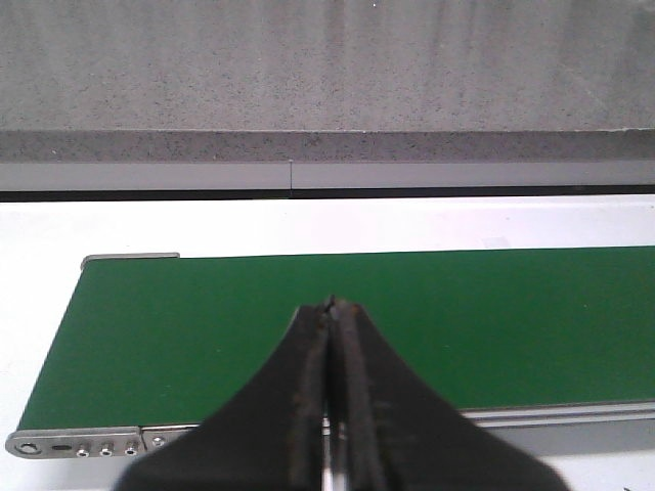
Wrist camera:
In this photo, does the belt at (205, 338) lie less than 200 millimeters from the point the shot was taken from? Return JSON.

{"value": false}

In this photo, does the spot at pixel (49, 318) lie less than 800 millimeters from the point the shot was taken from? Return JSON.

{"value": true}

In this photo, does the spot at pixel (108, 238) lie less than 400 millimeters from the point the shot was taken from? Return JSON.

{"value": false}

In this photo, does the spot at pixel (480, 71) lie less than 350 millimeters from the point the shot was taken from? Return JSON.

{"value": false}

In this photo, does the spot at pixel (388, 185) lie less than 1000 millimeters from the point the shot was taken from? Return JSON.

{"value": true}

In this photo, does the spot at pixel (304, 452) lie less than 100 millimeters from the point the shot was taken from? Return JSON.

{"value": true}

